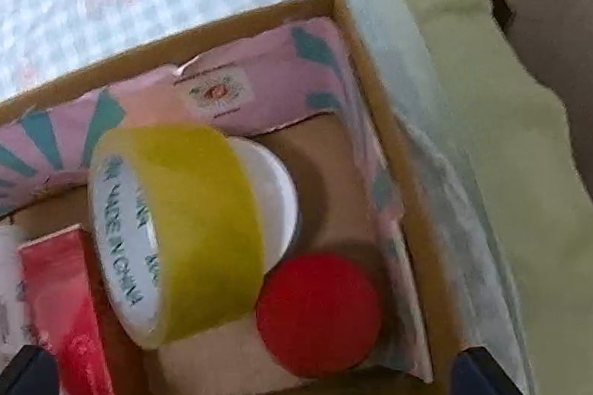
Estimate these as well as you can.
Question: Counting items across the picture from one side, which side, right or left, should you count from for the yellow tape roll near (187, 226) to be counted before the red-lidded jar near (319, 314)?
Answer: left

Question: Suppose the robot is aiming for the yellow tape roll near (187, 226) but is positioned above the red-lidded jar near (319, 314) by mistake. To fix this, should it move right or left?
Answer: left

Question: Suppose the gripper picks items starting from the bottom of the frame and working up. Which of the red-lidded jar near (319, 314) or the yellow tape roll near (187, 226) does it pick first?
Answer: the red-lidded jar

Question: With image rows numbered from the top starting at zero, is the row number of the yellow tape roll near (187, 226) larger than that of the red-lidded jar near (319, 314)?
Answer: no

